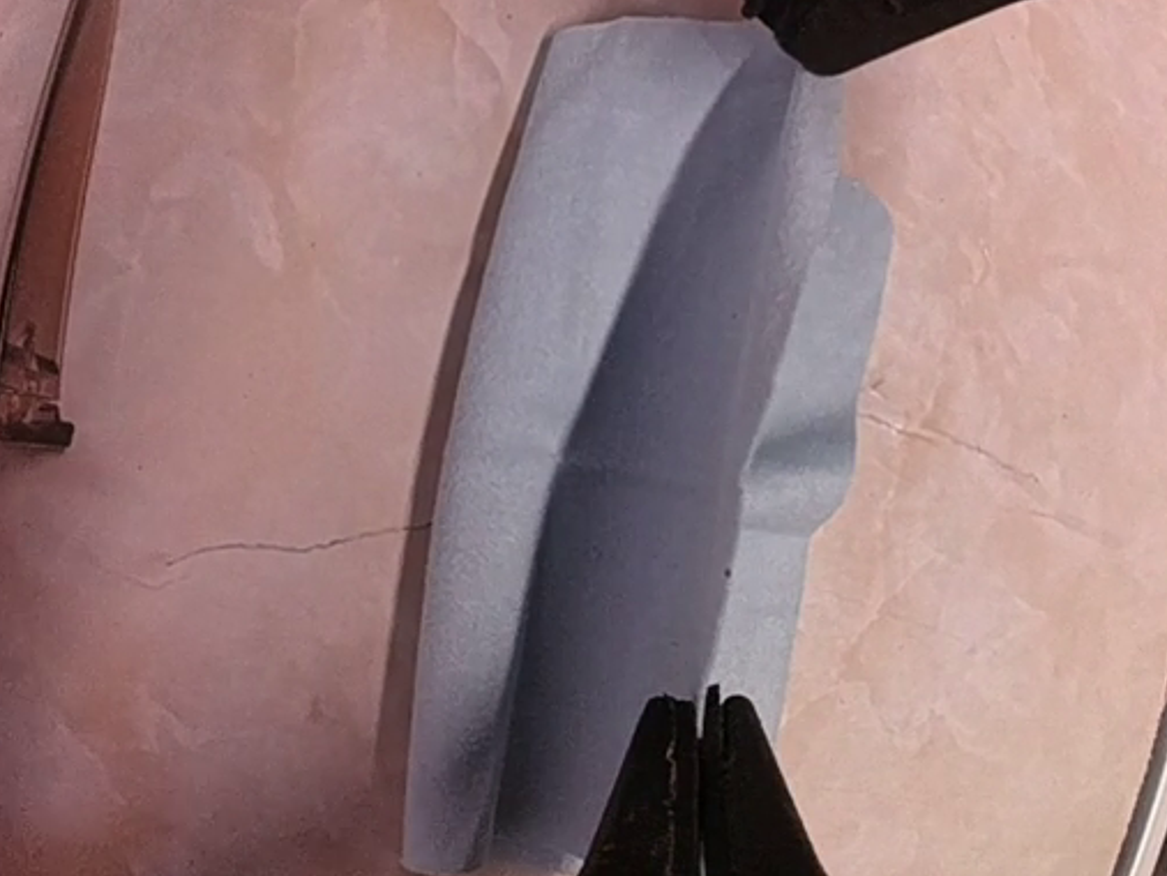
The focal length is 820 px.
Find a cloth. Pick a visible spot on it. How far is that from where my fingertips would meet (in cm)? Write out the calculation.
Where the fingertips would meet: pixel (697, 729), depth: about 9.4 cm
Cloth: pixel (651, 450), depth: about 12.8 cm
Ahead = object depth - fingertip depth = 12.8 - 9.4 = 3.4 cm
Right of the fingertips: about -0.7 cm
Down from the fingertips: about -3.1 cm
Straight-line distance = sqrt(ahead^2 + right^2 + down^2) = sqrt(3.4^2 + (-0.7)^2 + (-3.1)^2) = 4.7 cm
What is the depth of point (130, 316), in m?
0.11
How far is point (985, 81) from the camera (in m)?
0.17
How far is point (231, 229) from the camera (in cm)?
11.5
